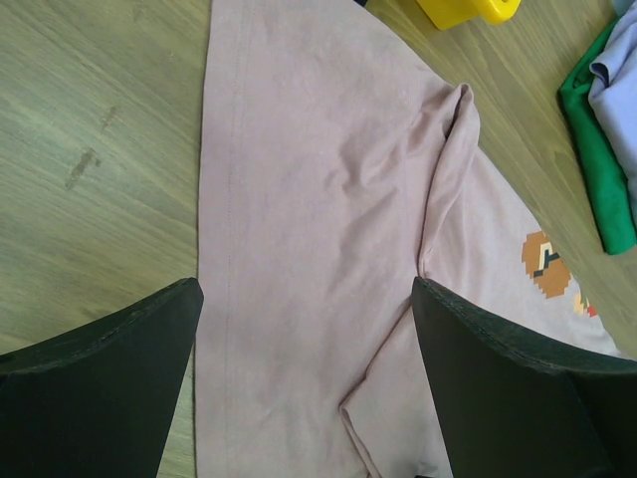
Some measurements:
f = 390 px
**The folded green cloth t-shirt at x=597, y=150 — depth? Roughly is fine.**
The depth is 438 mm.

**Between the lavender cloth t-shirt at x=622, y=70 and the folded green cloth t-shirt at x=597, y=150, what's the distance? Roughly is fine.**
About 83 mm.

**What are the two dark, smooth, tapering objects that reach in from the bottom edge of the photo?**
Gripper fingers

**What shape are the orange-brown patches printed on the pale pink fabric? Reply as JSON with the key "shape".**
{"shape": "hexagon"}

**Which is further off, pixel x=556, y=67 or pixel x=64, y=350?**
Pixel x=556, y=67.

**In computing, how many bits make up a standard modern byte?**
Eight

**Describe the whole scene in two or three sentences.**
A pale pink piece of fabric lies wrinkled on a wooden surface, with two black gripper fingers reaching over it from below. Folded green and lavender cloths sit at the upper right, and part of a bright yellow object shows at the top edge.

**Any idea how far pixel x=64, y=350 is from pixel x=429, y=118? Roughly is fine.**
311 mm

